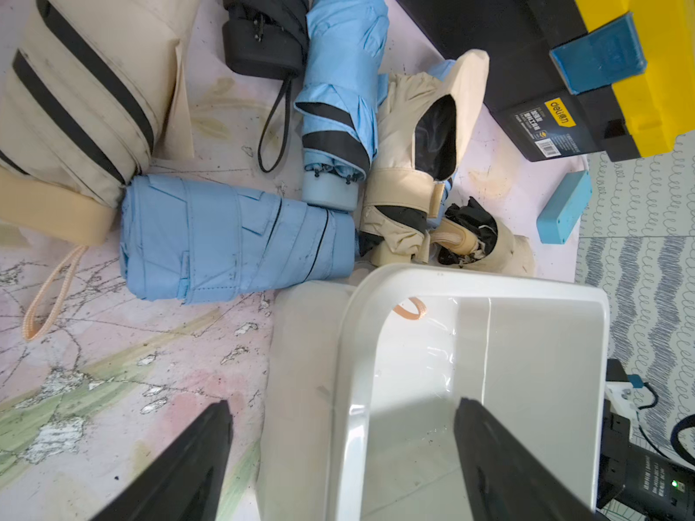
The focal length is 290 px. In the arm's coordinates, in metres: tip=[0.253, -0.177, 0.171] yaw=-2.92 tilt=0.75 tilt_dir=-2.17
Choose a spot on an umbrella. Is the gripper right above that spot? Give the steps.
Umbrella: at (215, 241)
Where the gripper would land: (228, 327)
Gap right in the picture ≈ -0.018 m
Gap up in the picture ≈ 0.059 m
Picture right, in the arm's axes = (cos(yaw), sin(yaw)) = (cos(-2.92), sin(-2.92)) = (-0.976, -0.220)
Picture up, in the arm's axes = (-sin(yaw), cos(yaw)) = (0.220, -0.976)
Move = gap right * picture right + gap up * picture up = -0.018 * (-0.976, -0.220) + 0.059 * (0.220, -0.976) = (0.031, -0.054) m
Goal = tip + move = (0.253, -0.177) + (0.031, -0.054) = (0.284, -0.231) m
Distance to move = sqrt(0.031^2 + (-0.054)^2) = 0.062 m
Lined up (within 0.02 m)? 0.062 >= 0.02, so no
